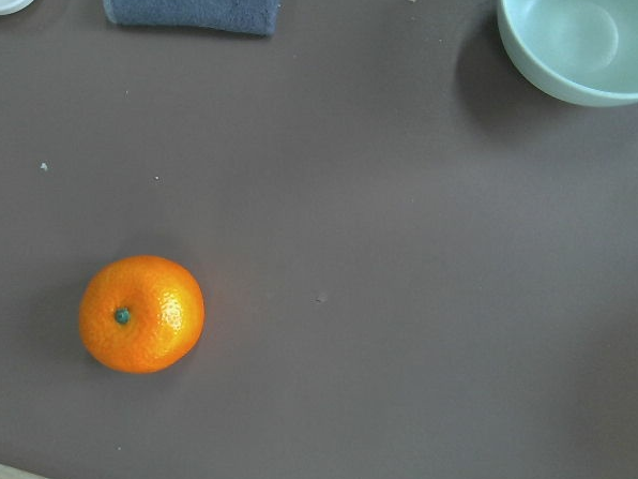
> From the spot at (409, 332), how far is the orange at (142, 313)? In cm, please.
16.5 centimeters
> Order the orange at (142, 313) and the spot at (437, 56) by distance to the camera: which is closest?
Going with the orange at (142, 313).
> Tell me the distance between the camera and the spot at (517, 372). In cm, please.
Maybe 31.5 centimeters.
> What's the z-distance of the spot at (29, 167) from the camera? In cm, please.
Maybe 35.5 centimeters.
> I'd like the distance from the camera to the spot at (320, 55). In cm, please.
Maybe 34.9 centimeters.
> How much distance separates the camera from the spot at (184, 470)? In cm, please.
Approximately 32.2 centimeters.
